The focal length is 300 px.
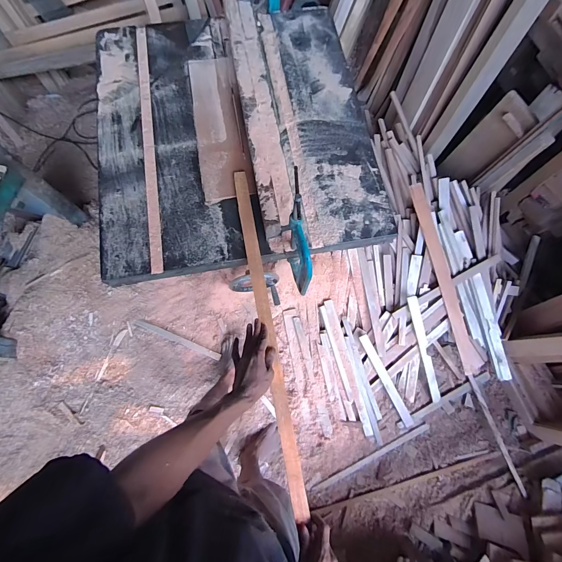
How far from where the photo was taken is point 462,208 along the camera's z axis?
131.9cm

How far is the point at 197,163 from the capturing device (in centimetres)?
78.6

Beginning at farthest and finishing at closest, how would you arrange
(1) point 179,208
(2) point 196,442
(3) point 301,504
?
(1) point 179,208 → (3) point 301,504 → (2) point 196,442

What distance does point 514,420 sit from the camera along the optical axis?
1.36 meters

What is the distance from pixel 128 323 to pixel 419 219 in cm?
133.6

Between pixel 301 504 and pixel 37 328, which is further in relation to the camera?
pixel 37 328

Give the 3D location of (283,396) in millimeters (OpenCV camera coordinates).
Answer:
(5, 235, 620)

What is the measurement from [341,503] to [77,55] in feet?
8.60

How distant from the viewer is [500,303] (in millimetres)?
1340

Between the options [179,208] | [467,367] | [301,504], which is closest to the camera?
[301,504]

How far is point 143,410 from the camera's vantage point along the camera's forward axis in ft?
4.16

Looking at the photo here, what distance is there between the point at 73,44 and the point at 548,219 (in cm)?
258.2

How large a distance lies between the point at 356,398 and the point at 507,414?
71.4 centimetres

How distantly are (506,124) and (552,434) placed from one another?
4.248 ft

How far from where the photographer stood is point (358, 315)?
4.345 ft

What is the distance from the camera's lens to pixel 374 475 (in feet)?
4.14

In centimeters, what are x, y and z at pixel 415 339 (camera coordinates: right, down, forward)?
(56.5, 24.8, 127.8)

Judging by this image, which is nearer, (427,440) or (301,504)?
(301,504)

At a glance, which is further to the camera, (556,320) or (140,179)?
(556,320)

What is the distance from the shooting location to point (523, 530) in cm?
111.7

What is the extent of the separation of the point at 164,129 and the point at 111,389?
1061 mm

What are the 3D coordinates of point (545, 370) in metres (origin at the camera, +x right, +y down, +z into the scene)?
(1.153, 0.389, 1.324)

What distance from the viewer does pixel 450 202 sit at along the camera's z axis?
4.328 feet
